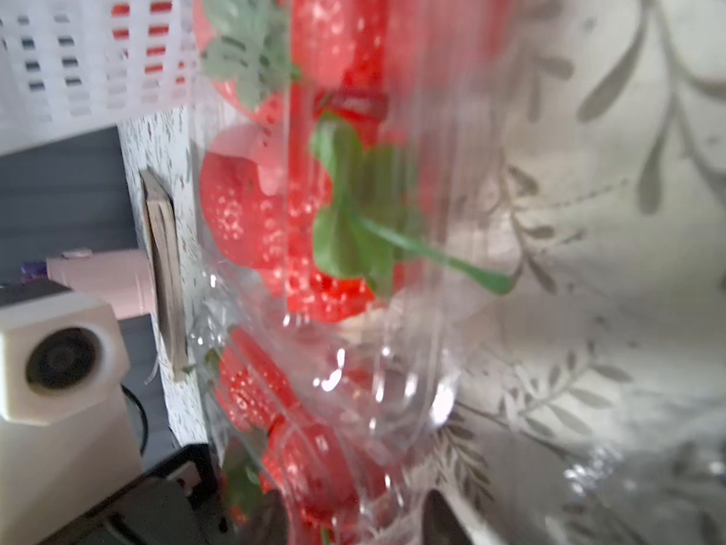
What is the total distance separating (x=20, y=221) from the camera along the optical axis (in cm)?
58.4

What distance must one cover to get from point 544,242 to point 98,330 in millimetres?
124

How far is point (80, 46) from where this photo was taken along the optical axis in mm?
155

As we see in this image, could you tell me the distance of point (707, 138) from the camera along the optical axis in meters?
0.053

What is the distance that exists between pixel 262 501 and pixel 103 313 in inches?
2.99

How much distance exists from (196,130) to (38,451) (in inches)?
7.37

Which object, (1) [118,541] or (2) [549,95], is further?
(1) [118,541]

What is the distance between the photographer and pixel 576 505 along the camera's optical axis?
2.92 inches

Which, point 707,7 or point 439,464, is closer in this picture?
point 707,7

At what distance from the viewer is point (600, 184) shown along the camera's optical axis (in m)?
0.064

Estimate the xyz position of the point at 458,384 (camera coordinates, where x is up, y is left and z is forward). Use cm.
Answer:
(-2.5, -2.3, 9.5)

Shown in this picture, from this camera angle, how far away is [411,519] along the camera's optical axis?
97 mm

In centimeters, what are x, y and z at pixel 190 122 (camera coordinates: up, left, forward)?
(8.8, 11.0, 25.4)

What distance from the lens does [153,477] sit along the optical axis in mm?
144

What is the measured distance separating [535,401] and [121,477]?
13.7 cm

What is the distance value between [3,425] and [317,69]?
0.395 feet

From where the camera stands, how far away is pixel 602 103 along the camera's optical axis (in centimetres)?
6.2

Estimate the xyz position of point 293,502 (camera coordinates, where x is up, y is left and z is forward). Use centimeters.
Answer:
(-4.9, 1.6, 8.7)

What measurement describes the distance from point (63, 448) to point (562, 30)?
0.158 metres

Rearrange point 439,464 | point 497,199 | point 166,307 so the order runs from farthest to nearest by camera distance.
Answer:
point 166,307 → point 439,464 → point 497,199

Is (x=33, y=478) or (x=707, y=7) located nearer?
(x=707, y=7)

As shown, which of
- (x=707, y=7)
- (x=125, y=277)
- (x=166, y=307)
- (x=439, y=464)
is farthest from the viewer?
(x=125, y=277)

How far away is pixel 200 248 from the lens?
0.289m
